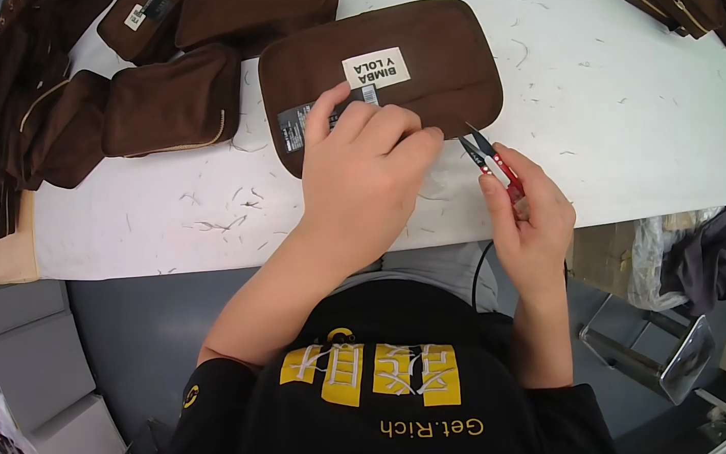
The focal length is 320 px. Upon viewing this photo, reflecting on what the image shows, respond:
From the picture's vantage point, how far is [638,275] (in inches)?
16.10

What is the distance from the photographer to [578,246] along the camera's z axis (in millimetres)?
676

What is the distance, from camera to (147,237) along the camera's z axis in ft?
1.176

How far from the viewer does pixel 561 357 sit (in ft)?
0.936

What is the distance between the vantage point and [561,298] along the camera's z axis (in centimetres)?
25.9

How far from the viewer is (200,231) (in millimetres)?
345

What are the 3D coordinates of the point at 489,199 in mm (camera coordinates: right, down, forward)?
(101, -23, 239)

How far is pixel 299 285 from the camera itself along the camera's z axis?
0.245m

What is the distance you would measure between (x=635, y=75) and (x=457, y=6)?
1.032 ft

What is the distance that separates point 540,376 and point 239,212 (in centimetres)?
38.6

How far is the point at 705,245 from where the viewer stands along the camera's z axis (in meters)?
0.373

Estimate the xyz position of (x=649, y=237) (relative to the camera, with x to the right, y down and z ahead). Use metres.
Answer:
(0.510, 0.015, 0.392)

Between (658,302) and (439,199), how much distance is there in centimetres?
50.3

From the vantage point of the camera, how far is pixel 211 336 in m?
0.304

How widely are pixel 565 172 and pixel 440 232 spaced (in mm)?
168

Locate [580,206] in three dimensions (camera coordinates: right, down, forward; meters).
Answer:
(0.254, -0.026, 0.307)

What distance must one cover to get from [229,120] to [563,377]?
49.1cm

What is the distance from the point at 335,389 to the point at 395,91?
0.244 m
